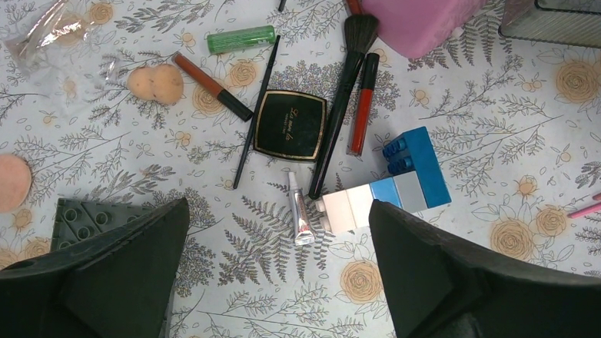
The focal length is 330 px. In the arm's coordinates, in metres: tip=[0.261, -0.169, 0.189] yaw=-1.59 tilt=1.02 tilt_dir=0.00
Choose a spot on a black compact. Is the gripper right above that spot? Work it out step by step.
Black compact: pixel (290, 128)
Where the gripper would land: (286, 212)
Offset right in the image ≈ 0.003 m
Offset up in the image ≈ 0.079 m
Image right, in the arm's axes = (cos(yaw), sin(yaw)) = (cos(-1.59), sin(-1.59)) = (-0.019, -1.000)
Image up, in the arm's axes = (-sin(yaw), cos(yaw)) = (1.000, -0.019)
Move = offset right · image right + offset up · image up = 0.003 · (-0.019, -1.000) + 0.079 · (1.000, -0.019) = (0.079, -0.005) m
Goal = tip + move = (0.261, -0.169) + (0.079, -0.005) = (0.340, -0.174) m
Distance to move = √(0.079² + (-0.005)²) = 0.079 m
Lined up (within 0.02 m)? 0.079 ≥ 0.02, so no
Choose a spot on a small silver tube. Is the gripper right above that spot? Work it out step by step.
Small silver tube: pixel (305, 238)
Where the gripper would land: (286, 212)
Offset right in the image ≈ 0.017 m
Offset up in the image ≈ -0.024 m
Image right, in the arm's axes = (cos(yaw), sin(yaw)) = (cos(-1.59), sin(-1.59)) = (-0.019, -1.000)
Image up, in the arm's axes = (-sin(yaw), cos(yaw)) = (1.000, -0.019)
Move = offset right · image right + offset up · image up = 0.017 · (-0.019, -1.000) + (-0.024) · (1.000, -0.019) = (-0.024, -0.017) m
Goal = tip + move = (0.261, -0.169) + (-0.024, -0.017) = (0.237, -0.186) m
Distance to move = √((-0.024)² + (-0.017)²) = 0.029 m
Lined up (within 0.02 m)? 0.029 ≥ 0.02, so no
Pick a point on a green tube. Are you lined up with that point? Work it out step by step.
Green tube: pixel (237, 40)
Where the gripper would land: (286, 212)
Offset right in the image ≈ -0.048 m
Offset up in the image ≈ 0.172 m
Image right, in the arm's axes = (cos(yaw), sin(yaw)) = (cos(-1.59), sin(-1.59)) = (-0.019, -1.000)
Image up, in the arm's axes = (-sin(yaw), cos(yaw)) = (1.000, -0.019)
Move = offset right · image right + offset up · image up = -0.048 · (-0.019, -1.000) + 0.172 · (1.000, -0.019) = (0.173, 0.045) m
Goal = tip + move = (0.261, -0.169) + (0.173, 0.045) = (0.434, -0.124) m
Distance to move = √(0.173² + 0.045²) = 0.179 m
Lined up (within 0.02 m)? 0.179 ≥ 0.02, so no
